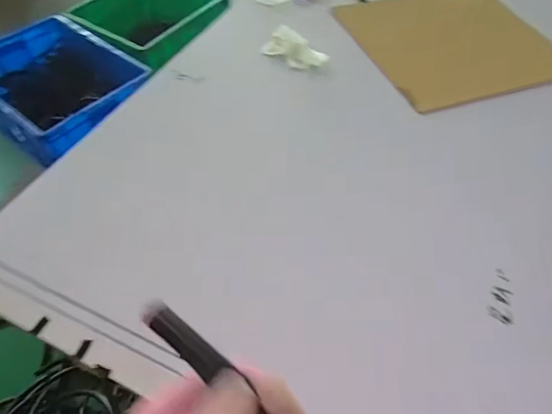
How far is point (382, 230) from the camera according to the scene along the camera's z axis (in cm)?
57.2

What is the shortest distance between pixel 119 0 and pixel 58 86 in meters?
0.430

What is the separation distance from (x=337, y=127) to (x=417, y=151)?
0.123 meters

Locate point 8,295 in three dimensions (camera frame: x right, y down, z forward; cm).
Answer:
(-26.5, 8.8, 38.7)

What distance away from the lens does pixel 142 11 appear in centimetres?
159.7

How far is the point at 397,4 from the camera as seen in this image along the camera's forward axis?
0.573m

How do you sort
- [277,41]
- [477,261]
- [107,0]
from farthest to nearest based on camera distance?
[107,0]
[277,41]
[477,261]

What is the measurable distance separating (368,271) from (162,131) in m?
0.357

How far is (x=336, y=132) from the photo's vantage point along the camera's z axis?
23.67 inches

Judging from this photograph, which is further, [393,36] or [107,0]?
[107,0]

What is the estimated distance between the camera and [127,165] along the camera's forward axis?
1.715 ft

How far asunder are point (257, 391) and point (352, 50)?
59.8cm

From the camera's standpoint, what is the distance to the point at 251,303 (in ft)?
1.869

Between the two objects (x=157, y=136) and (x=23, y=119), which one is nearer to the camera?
(x=157, y=136)

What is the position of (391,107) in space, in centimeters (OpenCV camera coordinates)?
(17.1, -14.8, 58.2)

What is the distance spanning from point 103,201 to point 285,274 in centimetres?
27.3

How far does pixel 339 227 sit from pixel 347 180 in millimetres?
72

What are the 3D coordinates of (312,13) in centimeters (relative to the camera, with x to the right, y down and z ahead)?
(6.8, -36.5, 73.5)

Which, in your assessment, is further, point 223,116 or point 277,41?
point 277,41

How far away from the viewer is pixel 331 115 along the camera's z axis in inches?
23.79

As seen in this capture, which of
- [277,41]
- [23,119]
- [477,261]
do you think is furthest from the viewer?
[23,119]

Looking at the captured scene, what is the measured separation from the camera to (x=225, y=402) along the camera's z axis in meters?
0.200

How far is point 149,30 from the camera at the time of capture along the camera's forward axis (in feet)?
5.386
